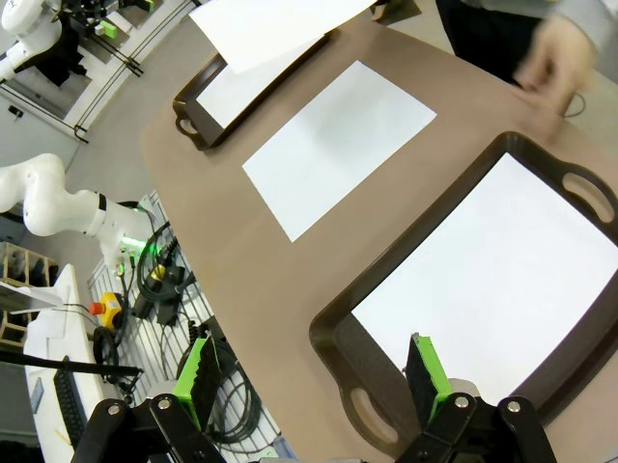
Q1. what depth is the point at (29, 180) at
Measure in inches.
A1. 24.8 in

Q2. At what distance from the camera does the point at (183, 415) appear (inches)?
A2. 3.3 in

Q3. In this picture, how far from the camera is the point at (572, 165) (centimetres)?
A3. 33.6 cm

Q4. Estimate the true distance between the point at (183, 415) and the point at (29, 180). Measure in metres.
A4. 0.862 m

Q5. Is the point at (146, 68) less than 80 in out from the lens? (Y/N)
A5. N

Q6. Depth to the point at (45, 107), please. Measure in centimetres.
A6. 301.3 cm

